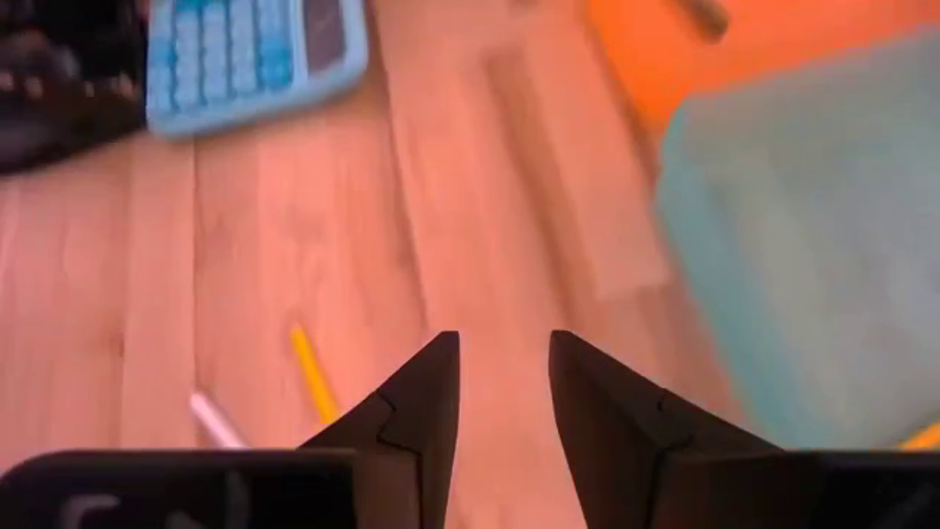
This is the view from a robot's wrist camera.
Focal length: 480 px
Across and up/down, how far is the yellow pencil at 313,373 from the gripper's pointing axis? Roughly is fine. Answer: left by 10 cm, then down by 9 cm
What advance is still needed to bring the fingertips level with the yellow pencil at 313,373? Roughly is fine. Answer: ~13 cm
